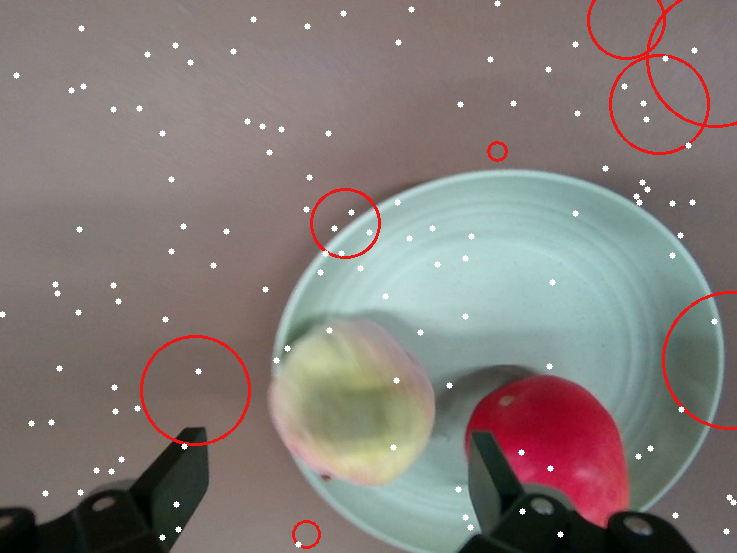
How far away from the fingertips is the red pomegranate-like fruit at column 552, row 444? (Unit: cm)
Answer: 9.8 cm.
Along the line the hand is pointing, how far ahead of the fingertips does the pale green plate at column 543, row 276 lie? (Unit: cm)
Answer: 7.9 cm.
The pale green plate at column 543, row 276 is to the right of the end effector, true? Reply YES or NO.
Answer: YES.
